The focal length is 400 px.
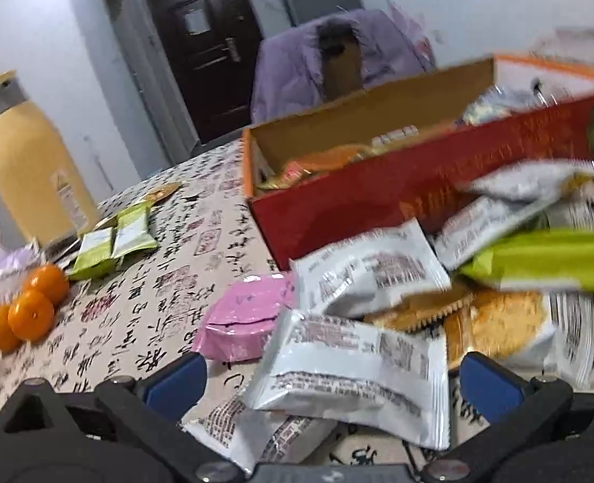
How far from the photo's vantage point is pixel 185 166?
2.365 feet

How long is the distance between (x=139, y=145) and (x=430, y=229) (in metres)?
3.05

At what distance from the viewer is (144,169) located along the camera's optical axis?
9.347 ft

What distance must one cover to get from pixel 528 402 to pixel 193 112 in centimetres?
496.5

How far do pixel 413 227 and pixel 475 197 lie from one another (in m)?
0.06

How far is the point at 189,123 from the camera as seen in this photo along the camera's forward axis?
4615 millimetres

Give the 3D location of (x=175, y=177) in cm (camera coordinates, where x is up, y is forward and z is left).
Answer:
(11.2, 67.5, 21.5)

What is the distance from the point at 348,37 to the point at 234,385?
4.055 ft

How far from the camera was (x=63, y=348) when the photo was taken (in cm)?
31.1

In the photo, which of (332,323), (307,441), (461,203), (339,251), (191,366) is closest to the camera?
(191,366)

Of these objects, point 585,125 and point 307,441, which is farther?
point 585,125

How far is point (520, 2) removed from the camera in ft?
3.44

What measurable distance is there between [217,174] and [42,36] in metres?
2.64

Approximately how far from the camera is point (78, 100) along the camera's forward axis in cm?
236.8

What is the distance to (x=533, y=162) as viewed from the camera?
0.752ft

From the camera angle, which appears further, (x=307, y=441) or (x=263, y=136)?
(x=263, y=136)

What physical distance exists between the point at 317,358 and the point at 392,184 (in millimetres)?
128

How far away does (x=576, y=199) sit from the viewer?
0.20 m

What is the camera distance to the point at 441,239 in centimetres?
22.1

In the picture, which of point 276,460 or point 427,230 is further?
point 427,230

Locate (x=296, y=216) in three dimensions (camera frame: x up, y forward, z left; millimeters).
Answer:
(15, 245, 0)

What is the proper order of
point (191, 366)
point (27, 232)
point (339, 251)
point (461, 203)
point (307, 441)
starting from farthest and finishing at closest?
point (27, 232)
point (461, 203)
point (339, 251)
point (307, 441)
point (191, 366)

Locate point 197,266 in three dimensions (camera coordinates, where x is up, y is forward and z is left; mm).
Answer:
(-22, 354, 91)
